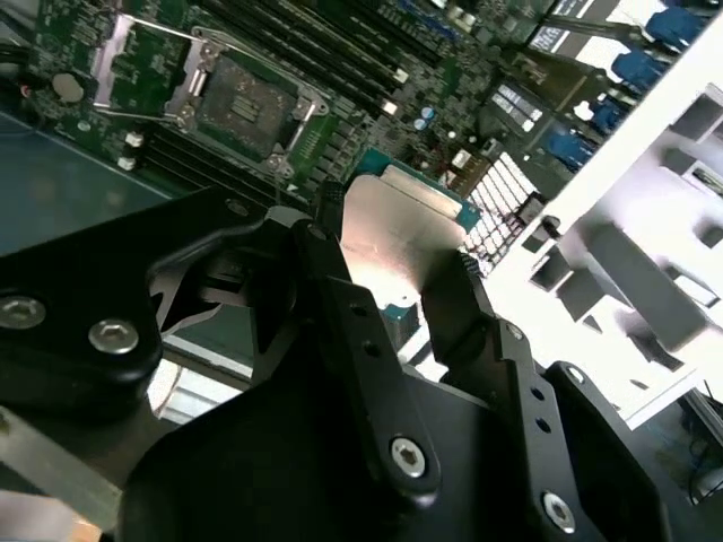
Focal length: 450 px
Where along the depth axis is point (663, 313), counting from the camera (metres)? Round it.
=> 0.29 metres, roughly.
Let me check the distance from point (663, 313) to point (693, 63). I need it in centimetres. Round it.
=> 18 centimetres or so.
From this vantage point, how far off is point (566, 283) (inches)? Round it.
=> Its depth is about 16 inches.
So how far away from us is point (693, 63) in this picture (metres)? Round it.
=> It's about 0.16 metres away.
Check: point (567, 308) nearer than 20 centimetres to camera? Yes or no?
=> no
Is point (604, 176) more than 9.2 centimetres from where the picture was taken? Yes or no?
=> yes
